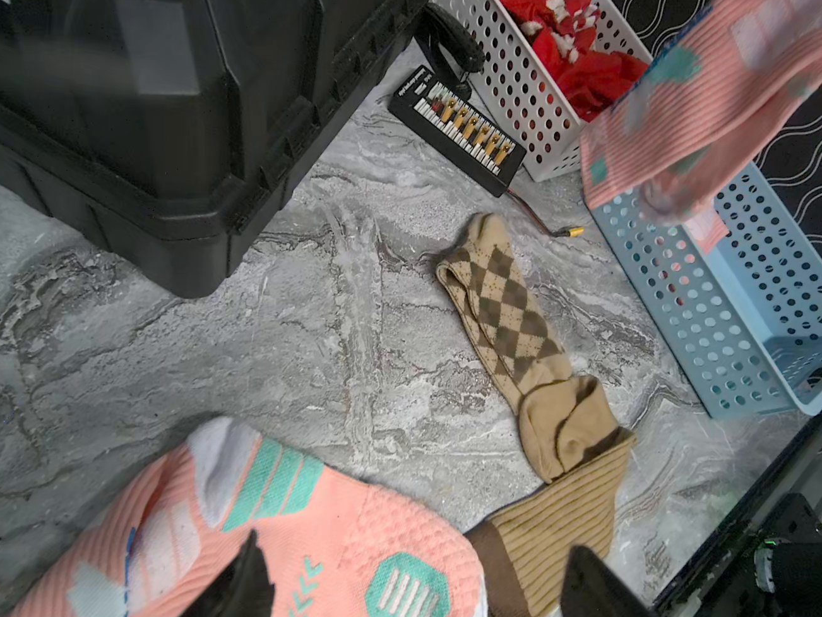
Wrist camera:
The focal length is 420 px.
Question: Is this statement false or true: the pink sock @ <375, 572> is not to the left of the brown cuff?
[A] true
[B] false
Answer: B

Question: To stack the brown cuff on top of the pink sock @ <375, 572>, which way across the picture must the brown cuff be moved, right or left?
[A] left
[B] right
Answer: A

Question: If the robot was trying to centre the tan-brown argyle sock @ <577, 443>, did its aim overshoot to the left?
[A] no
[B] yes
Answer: B

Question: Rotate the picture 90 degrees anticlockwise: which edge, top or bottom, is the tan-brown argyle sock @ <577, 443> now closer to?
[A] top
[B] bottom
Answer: A

